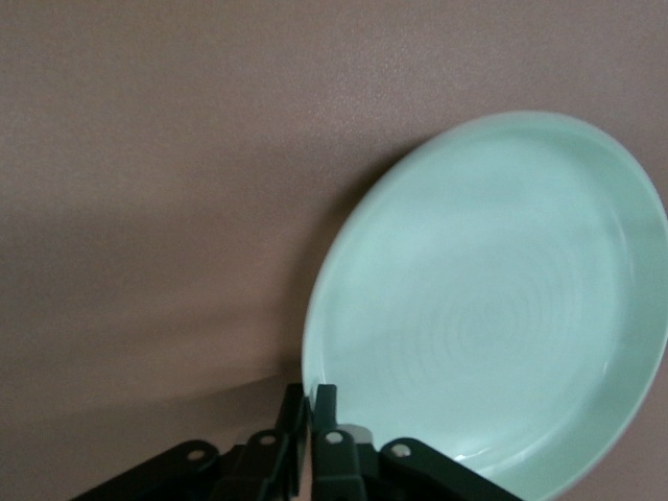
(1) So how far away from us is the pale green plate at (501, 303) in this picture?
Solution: It's 0.180 metres away.
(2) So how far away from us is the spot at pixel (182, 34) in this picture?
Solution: It's 0.128 metres away.
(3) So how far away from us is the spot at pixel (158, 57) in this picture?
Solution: It's 0.128 metres away.
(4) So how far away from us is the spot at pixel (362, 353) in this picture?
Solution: It's 0.166 metres away.
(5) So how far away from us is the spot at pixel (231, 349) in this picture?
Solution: It's 0.154 metres away.
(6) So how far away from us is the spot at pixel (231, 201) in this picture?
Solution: It's 0.143 metres away.
